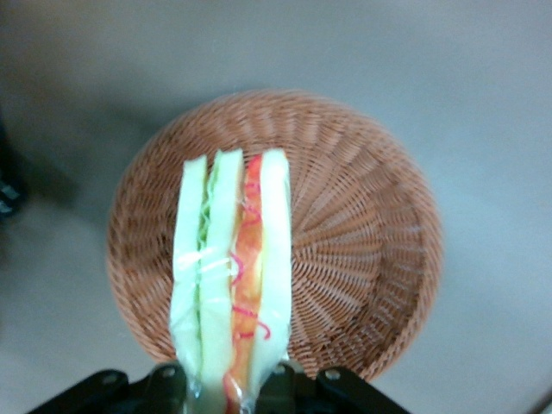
Please report the distance between the lens and the sandwich at column 231, row 276. Measure in cm. A rough figure will do. Leave out the unit. 12
does the camera sit more than 60 centimeters from the empty basket at column 362, row 242 no
Is the surface at column 160, row 161 in front of the surface at column 287, row 285, as seen from the camera? no
Seen from the camera, which is farther off, the surface at column 227, row 154 or the surface at column 348, row 76? surface at column 348, row 76
Checking: how far is the empty basket at column 362, row 242 from the sandwich at column 231, row 276, in cm? A rough figure will do. Leave out the unit. 23
For this image, determine the depth of the surface at column 385, row 365. Measure in cm. A rough figure will do. Leave out the unit. 31
How much distance separates the camera from the surface at column 82, row 106, in cm? A rough figure will do. Leave out the unit. 31
